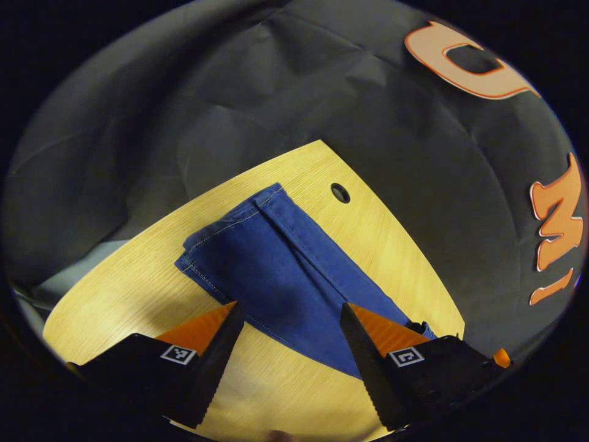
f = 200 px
Is it the case that the table @ (146, 288) is closer to the camera than the jeans @ (275, 270)?
yes
What is the distance between the camera and the point at (379, 223)? Report lengths in centimeters.
44.5 centimeters
please estimate depth for the point at (184, 305)
Report lengths in centimeters.
15.2 centimeters
i need the depth for the point at (225, 112)
Report lengths in centimeters.
44.0 centimeters
i need the depth for the point at (289, 159)
Report lengths in centimeters.
35.9 centimeters
